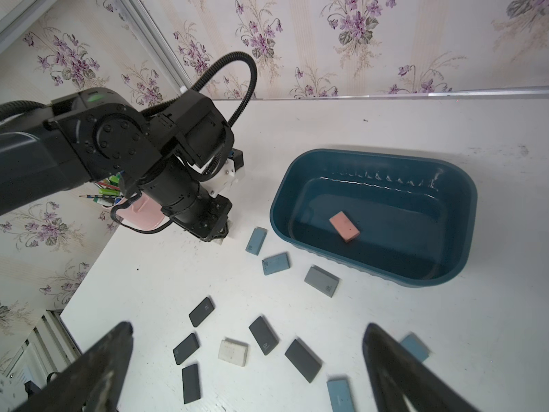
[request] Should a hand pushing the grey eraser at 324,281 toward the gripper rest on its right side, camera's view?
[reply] yes
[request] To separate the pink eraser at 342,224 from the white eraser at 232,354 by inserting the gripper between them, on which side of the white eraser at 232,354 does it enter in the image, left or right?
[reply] right
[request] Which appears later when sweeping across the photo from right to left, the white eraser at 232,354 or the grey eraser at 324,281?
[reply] the white eraser
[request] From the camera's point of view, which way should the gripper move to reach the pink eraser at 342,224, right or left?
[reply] right
